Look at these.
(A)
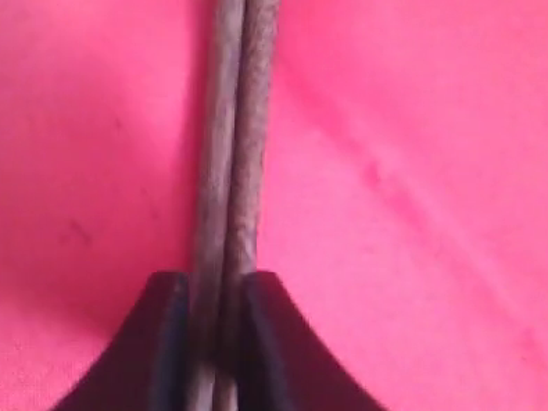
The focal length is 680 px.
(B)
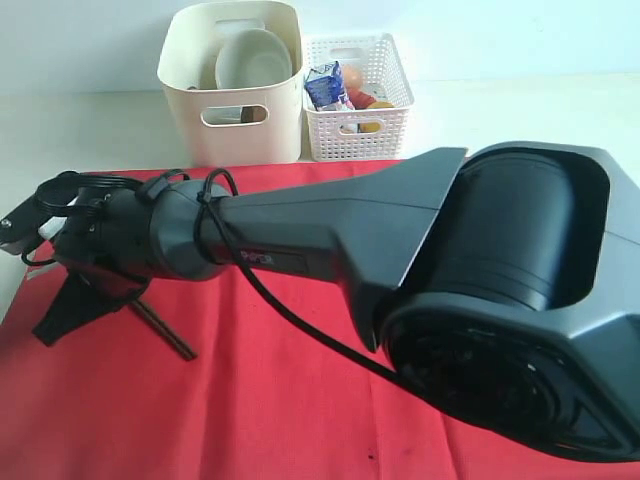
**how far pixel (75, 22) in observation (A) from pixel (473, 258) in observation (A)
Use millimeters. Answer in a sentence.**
Pixel (473, 258) in observation (A) lies at a distance from pixel (75, 22) in observation (A) of about 93 mm.

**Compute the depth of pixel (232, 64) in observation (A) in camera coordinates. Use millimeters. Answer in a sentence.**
The distance between the camera and pixel (232, 64) in observation (A) comes out to 135 mm.

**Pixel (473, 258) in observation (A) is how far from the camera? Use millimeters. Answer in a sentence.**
As far as I can tell, pixel (473, 258) in observation (A) is 145 mm from the camera.

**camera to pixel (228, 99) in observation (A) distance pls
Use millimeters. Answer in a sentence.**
Relative to the camera, pixel (228, 99) in observation (A) sits at a depth of 134 mm.

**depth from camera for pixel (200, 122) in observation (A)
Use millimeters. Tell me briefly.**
The depth of pixel (200, 122) in observation (A) is 135 mm.

